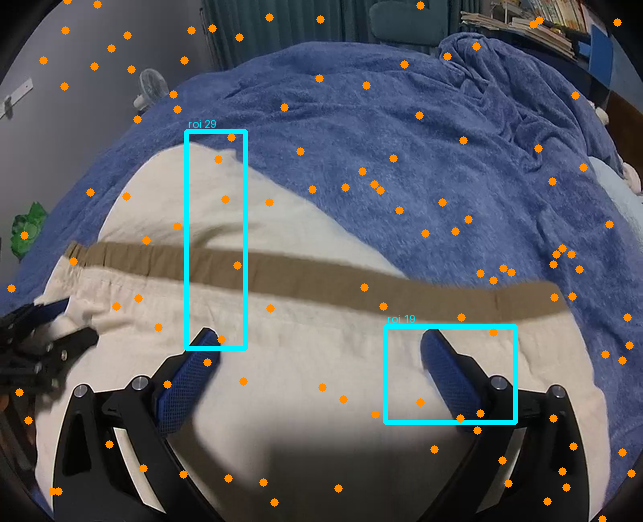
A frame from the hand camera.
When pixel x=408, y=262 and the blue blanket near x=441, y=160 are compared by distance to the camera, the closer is pixel x=408, y=262.
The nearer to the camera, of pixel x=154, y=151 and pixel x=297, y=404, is pixel x=297, y=404.
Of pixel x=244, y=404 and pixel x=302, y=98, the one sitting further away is pixel x=302, y=98.
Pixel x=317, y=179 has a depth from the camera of 12 in.
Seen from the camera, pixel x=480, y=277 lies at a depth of 8 in.
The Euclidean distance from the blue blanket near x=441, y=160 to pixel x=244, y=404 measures 14 in.
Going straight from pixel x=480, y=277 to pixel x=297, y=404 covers 7 in.
